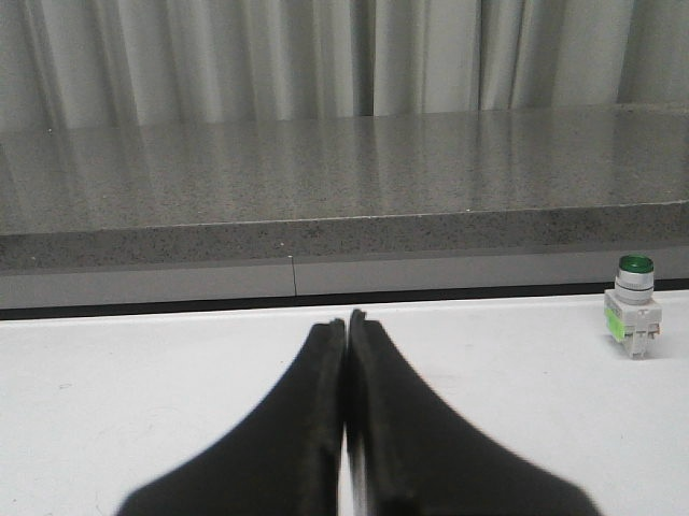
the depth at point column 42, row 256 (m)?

0.529

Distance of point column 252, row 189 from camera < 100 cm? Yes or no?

Yes

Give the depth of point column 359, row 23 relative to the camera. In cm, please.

102.0

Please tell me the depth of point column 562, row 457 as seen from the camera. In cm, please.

34.4

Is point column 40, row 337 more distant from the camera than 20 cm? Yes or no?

Yes

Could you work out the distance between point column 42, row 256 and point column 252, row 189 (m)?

0.226

